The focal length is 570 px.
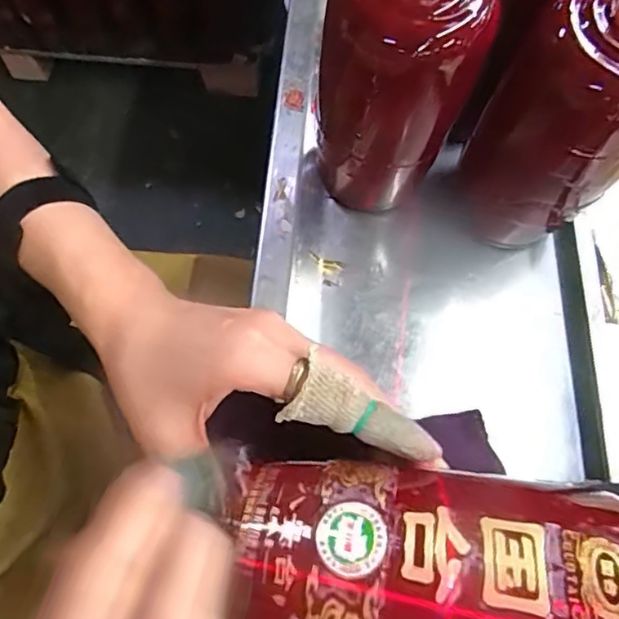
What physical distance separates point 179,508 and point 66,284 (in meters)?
0.14

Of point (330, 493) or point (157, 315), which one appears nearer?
point (330, 493)

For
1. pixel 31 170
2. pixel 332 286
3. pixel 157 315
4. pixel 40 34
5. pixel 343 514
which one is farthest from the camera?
pixel 40 34

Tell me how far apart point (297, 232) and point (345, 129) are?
78 millimetres

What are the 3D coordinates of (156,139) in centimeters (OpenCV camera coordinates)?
(-33.4, -37.2, 117.2)

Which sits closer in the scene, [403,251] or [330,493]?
[330,493]

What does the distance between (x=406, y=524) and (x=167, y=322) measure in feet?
0.44

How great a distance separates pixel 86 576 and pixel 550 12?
11.81 inches

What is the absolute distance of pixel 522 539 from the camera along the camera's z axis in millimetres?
211

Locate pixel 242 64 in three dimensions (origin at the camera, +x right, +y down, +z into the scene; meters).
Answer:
(-0.146, -0.535, 1.158)

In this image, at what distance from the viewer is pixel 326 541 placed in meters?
0.22

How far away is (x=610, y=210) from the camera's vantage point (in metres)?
0.38

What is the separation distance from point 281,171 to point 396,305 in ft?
0.41

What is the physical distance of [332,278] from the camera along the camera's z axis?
0.38 metres

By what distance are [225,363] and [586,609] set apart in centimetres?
15.0

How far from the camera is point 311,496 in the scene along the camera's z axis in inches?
9.31

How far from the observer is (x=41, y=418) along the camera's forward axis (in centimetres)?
34.9

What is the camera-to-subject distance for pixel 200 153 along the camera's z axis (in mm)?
1195

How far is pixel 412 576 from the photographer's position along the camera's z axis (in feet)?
0.69

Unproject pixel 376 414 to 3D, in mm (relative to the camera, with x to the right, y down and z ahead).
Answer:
(27, 42, 246)

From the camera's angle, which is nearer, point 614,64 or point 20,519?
point 614,64

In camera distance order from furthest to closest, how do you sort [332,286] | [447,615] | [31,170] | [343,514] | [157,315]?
[332,286] → [31,170] → [157,315] → [343,514] → [447,615]

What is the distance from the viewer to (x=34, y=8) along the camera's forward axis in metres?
1.10
